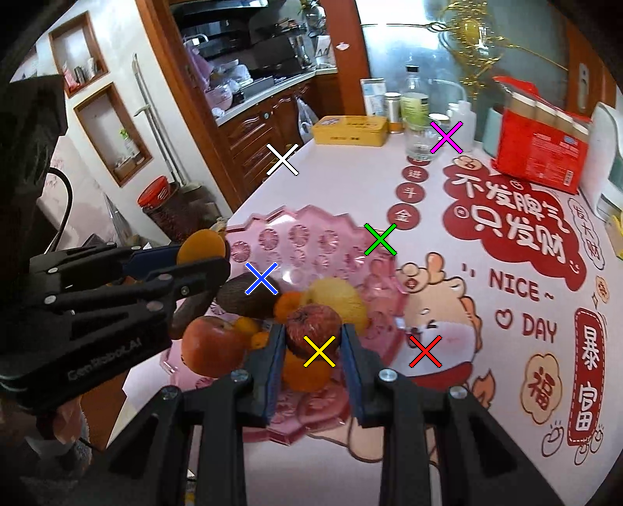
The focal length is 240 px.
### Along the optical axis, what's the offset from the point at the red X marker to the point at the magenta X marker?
Approx. 0.240 m.

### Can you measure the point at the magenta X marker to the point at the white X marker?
Approx. 1.170 m.

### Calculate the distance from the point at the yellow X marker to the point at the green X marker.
Approx. 0.261 m.

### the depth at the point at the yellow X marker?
Approx. 0.110 m.

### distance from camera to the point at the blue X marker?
Approx. 0.277 m.

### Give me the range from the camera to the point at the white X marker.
Approx. 1.435 m.

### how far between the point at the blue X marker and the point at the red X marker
Approx. 0.208 m.

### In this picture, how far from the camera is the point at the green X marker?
Approx. 0.338 m.

